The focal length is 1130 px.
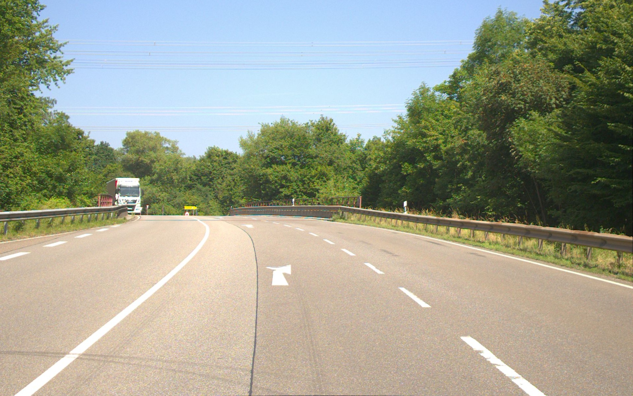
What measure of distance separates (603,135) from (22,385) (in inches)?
1075

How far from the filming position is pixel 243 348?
1053 centimetres

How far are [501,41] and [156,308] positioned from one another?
50.1 meters

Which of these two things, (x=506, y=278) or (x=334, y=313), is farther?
(x=506, y=278)

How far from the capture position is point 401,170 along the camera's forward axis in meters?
66.2

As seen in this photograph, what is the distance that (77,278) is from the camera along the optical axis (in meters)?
18.4

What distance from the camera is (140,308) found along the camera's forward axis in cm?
1389

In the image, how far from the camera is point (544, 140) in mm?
40629

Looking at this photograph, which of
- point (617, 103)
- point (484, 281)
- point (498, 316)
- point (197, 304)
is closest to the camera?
point (498, 316)

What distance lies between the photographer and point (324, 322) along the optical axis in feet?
41.5

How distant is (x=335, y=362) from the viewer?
9.83m

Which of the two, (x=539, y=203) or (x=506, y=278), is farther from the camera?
(x=539, y=203)

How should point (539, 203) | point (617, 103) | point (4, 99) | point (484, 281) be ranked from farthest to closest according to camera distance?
point (539, 203) → point (4, 99) → point (617, 103) → point (484, 281)

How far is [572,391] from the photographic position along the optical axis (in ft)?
28.1

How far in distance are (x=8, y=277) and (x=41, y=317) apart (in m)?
5.75

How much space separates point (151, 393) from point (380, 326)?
451 cm

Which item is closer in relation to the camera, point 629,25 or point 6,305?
point 6,305

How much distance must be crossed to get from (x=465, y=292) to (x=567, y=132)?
20.6 m

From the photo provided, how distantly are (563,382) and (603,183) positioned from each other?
25.3 meters

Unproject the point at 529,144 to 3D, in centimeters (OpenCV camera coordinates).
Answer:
(777, -179, 4077)

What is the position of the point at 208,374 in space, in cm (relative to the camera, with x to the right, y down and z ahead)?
(-86, 146, 919)

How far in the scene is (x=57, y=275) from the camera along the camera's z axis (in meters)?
19.0

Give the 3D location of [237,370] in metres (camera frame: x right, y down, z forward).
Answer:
(-0.65, 1.48, 9.59)
